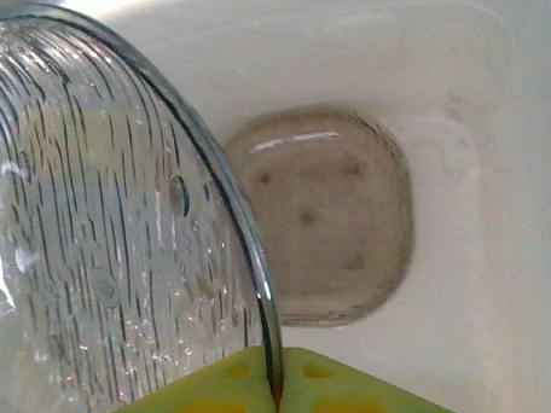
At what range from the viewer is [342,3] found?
0.20 m

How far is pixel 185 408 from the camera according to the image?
0.230ft

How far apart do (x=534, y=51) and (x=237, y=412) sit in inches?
6.72

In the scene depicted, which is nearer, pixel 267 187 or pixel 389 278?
pixel 389 278

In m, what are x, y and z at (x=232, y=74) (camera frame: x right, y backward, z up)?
(-0.025, -0.268, 0.076)

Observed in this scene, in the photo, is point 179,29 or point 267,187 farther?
point 267,187

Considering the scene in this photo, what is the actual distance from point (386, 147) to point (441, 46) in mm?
100

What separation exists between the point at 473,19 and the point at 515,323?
0.18 metres

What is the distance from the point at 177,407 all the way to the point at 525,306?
0.28 metres

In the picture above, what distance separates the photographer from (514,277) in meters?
0.29

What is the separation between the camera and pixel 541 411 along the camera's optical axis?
0.28 meters

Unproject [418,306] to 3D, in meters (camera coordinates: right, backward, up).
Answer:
(0.092, -0.307, -0.064)

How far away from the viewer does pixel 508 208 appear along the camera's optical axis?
298mm

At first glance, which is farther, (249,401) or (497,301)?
(497,301)

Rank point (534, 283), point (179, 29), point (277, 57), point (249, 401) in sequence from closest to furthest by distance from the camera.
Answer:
point (249, 401), point (179, 29), point (277, 57), point (534, 283)

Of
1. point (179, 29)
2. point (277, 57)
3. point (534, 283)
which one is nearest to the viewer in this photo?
point (179, 29)

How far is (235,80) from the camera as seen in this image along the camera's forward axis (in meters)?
0.28

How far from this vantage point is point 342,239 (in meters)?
0.32

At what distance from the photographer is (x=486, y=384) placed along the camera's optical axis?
11.35 inches

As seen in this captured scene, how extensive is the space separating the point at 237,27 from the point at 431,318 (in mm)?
212

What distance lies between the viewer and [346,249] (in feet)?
1.04

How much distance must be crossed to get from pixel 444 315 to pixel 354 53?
17.2cm

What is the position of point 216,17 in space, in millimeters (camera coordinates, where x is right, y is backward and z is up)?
(-27, -218, 88)
